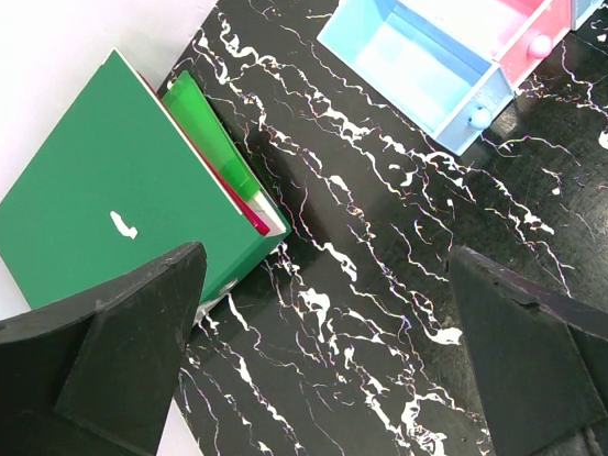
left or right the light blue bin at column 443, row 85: right
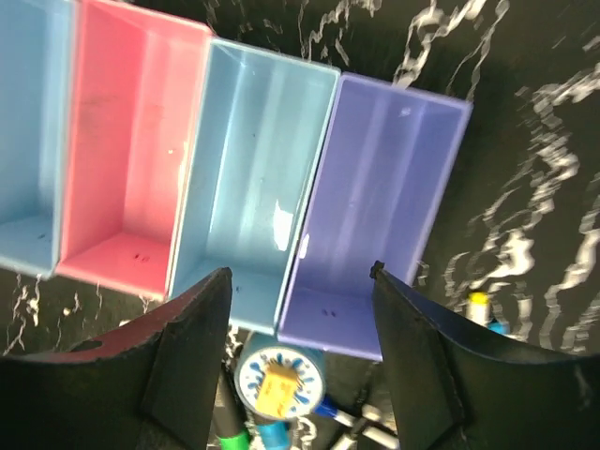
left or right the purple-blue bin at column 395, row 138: right
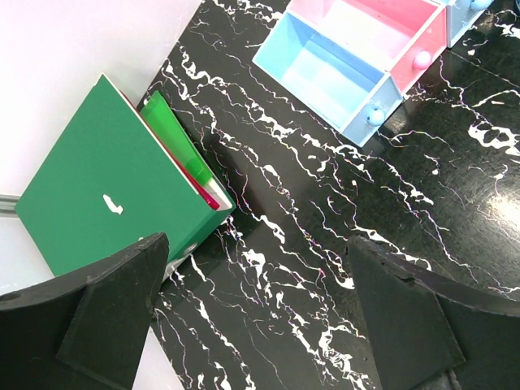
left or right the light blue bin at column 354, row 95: right
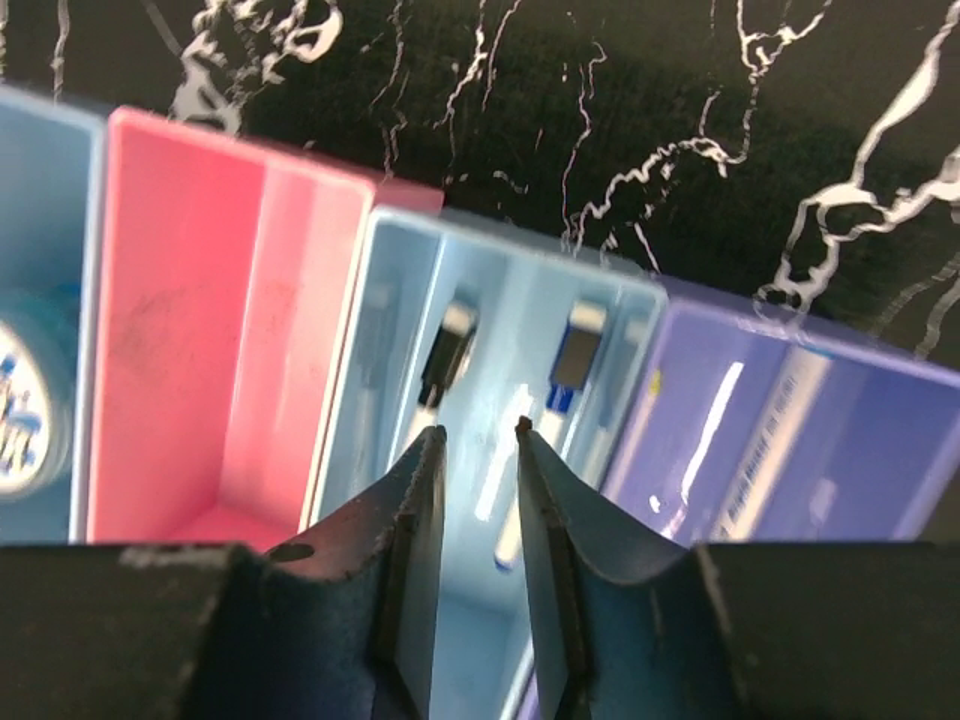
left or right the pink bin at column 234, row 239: left
